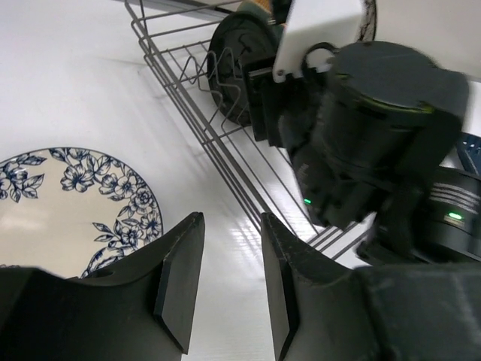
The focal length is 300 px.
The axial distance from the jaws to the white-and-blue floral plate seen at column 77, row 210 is 0.110 metres.
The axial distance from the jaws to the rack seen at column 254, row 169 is 0.209 metres.
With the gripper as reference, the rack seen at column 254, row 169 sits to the right.
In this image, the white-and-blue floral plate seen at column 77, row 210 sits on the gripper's left.
